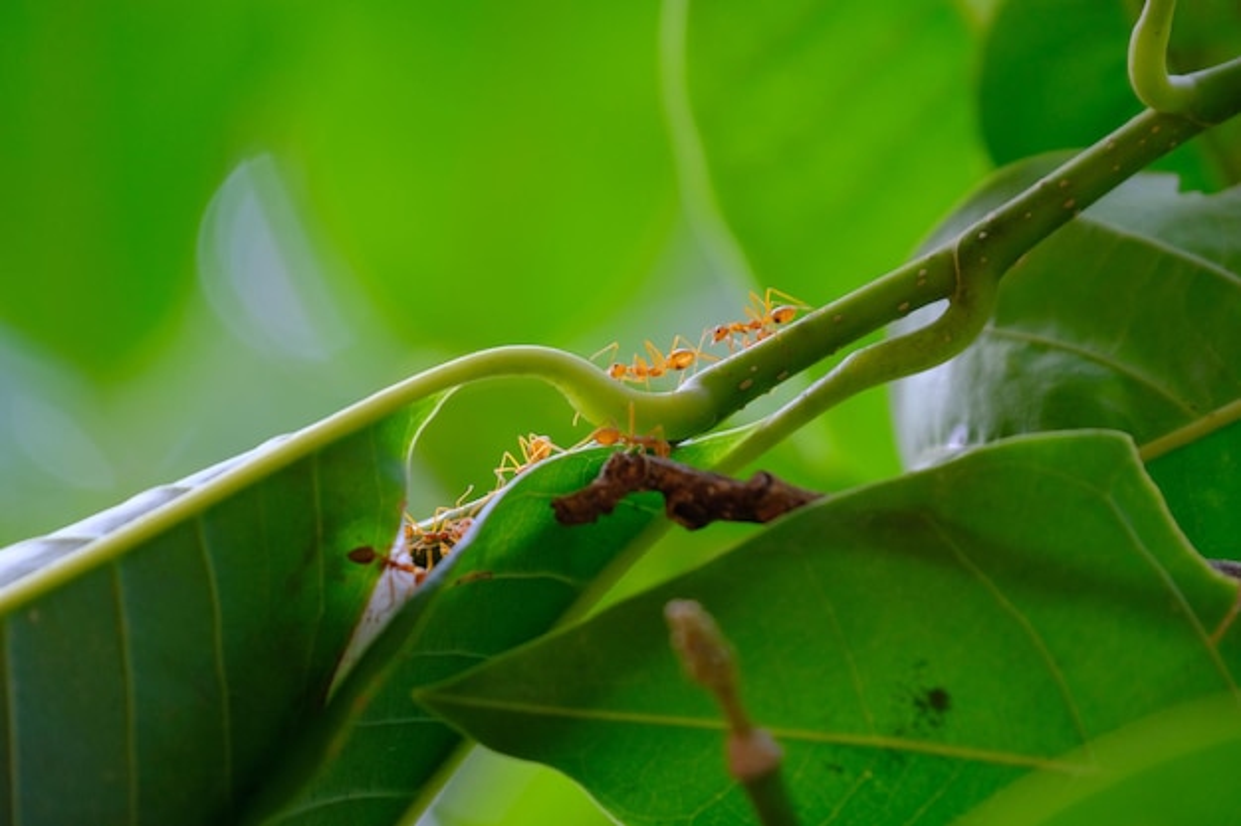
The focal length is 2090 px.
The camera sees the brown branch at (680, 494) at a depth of 150 millimeters.
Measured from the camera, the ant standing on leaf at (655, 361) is 221 millimeters away.
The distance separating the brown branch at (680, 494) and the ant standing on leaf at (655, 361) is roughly 72 millimeters.
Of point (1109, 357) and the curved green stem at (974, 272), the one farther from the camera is point (1109, 357).
